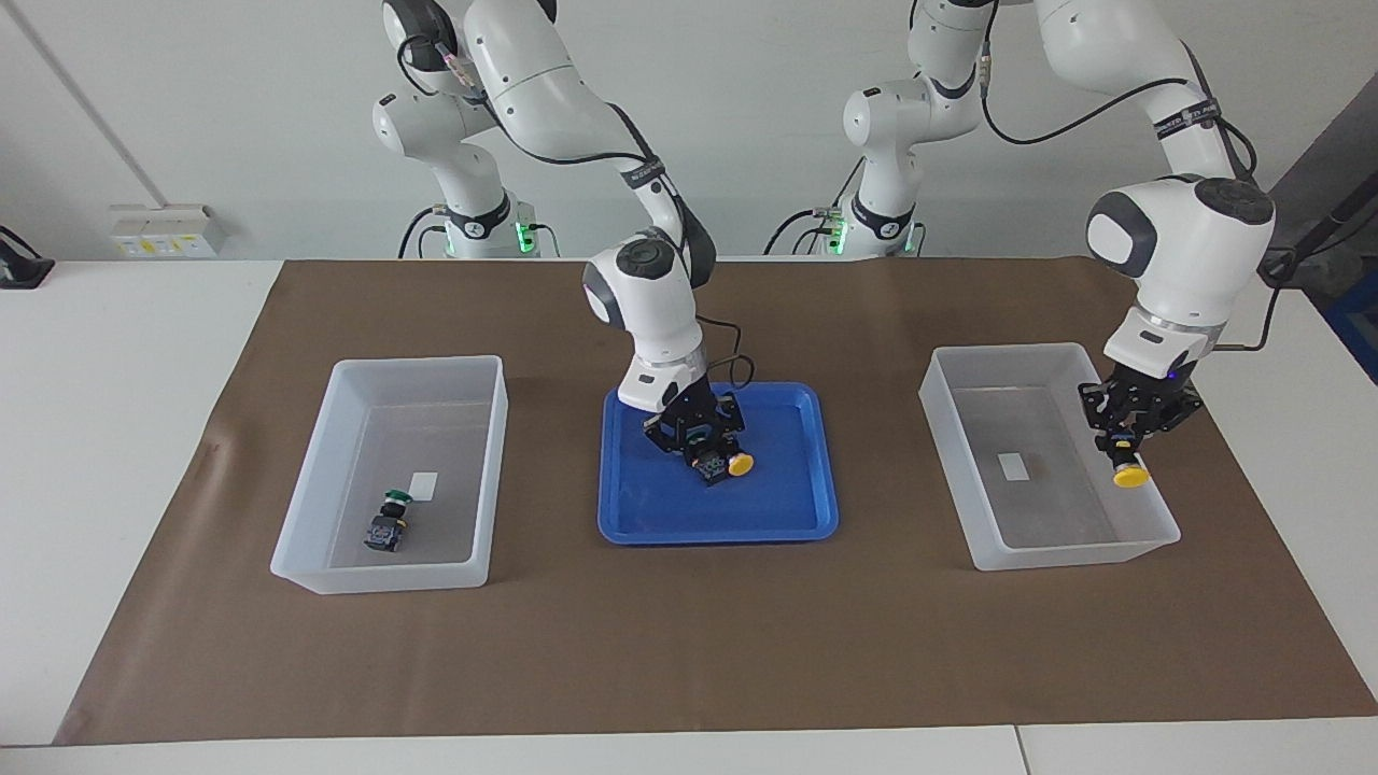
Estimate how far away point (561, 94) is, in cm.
76.2
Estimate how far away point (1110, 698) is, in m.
0.814
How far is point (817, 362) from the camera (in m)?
1.109
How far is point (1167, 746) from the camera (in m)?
0.787
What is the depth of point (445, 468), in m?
0.974
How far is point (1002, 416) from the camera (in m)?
1.044
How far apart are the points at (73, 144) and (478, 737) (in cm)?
188.5
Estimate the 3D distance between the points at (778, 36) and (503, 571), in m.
1.330
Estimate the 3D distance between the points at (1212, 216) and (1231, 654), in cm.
58.7
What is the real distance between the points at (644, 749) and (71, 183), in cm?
210.5
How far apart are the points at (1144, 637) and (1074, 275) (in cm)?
67.4
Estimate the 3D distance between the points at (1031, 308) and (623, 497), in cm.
80.4
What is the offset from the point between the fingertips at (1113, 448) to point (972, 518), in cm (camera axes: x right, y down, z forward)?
-17.3, 9.9, 3.1
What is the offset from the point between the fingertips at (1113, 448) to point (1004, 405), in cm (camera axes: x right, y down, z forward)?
-5.4, -5.2, 18.8
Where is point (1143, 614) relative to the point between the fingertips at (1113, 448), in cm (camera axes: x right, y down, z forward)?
4.2, 22.0, 0.3
